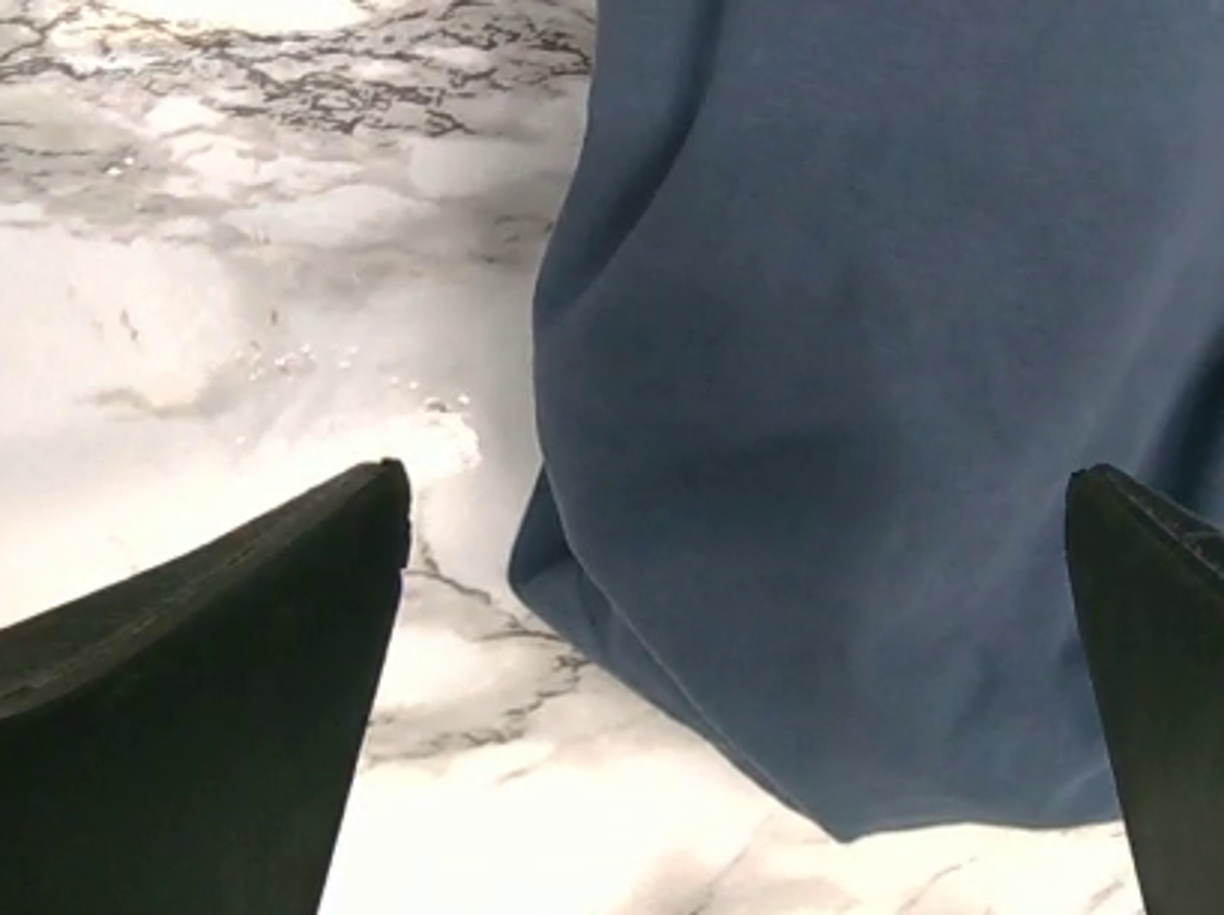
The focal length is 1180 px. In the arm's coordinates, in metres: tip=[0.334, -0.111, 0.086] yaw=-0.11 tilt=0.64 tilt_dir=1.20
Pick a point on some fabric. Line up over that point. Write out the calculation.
Fabric: at (1165, 52)
Where the gripper would land: (693, 388)
Offset right in the image ~ 0.077 m
Offset up in the image ~ 0.053 m
Image right, in the arm's axes = (cos(yaw), sin(yaw)) = (cos(-0.11), sin(-0.11)) = (0.994, -0.110)
Image up, in the arm's axes = (-sin(yaw), cos(yaw)) = (0.110, 0.994)
Move = offset right * image right + offset up * image up = 0.077 * (0.994, -0.110) + 0.053 * (0.110, 0.994) = (0.082, 0.044) m
New position = tip + move = (0.334, -0.111) + (0.082, 0.044) = (0.416, -0.067) m
Length of the move = sqrt(0.082**2 + 0.044**2) = 0.093 m
Lined up before moving (within 0.02 m)? 0.093 >= 0.02, so no
